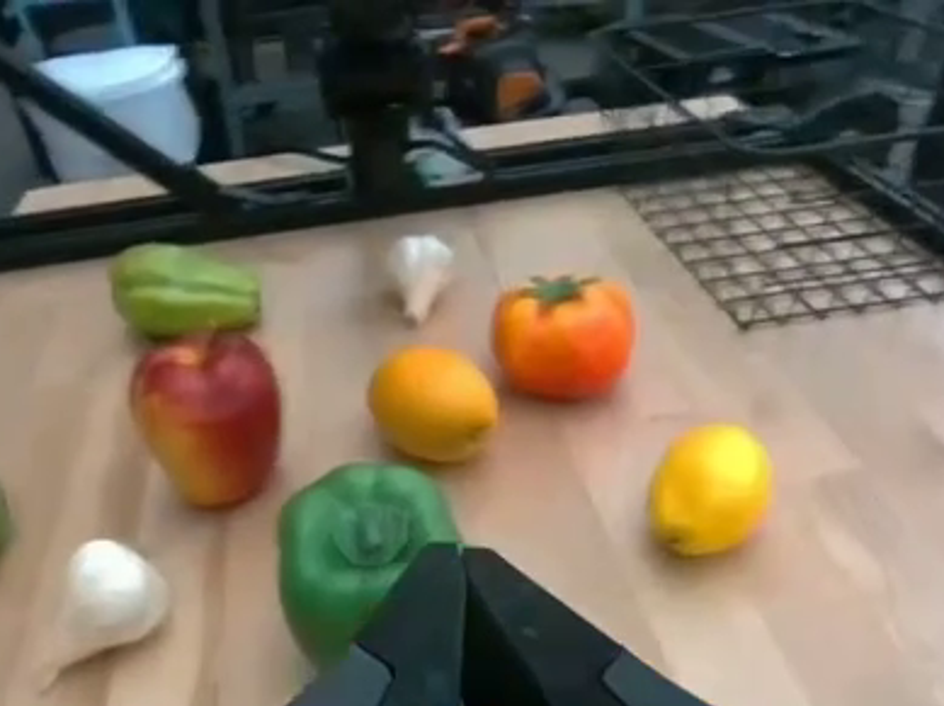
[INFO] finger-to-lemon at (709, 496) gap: 0.264 meters
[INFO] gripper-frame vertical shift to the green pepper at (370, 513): 0.075 meters down
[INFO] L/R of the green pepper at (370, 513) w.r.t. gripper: left
